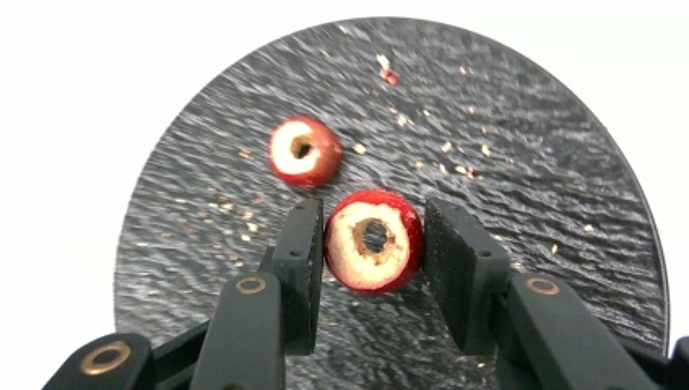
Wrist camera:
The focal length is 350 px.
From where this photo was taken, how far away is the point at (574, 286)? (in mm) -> 121
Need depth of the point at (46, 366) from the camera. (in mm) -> 187
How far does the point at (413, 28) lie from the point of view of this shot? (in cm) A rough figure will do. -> 15
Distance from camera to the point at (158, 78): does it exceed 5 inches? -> Yes.
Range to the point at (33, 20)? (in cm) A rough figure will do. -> 24
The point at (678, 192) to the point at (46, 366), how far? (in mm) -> 305
